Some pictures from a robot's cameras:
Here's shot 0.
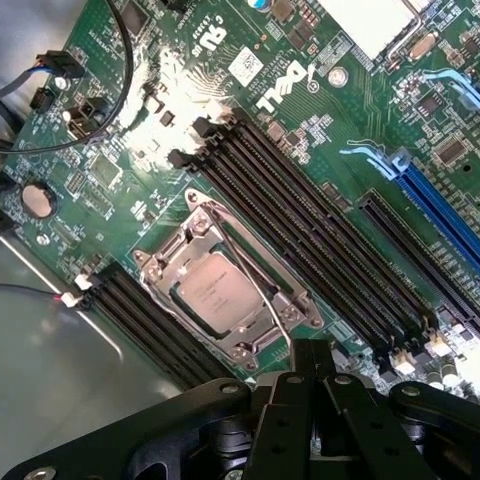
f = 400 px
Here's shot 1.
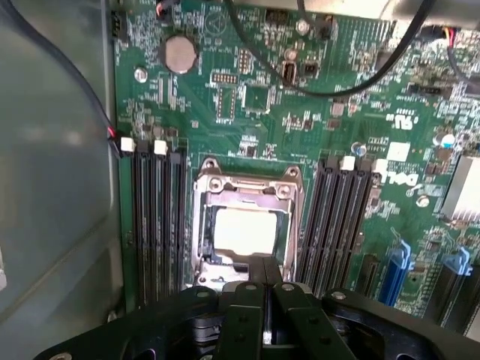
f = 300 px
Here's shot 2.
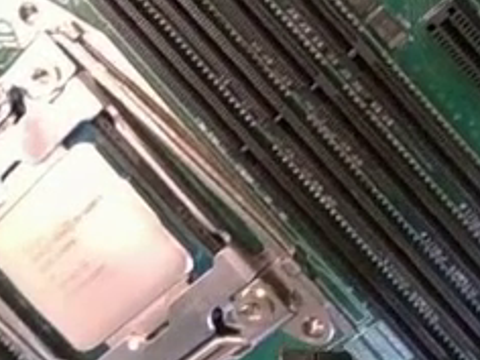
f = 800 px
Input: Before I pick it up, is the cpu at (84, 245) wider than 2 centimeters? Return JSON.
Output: {"estimate": true}
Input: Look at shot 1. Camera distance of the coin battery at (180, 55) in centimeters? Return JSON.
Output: {"estimate_cm": 17.4}
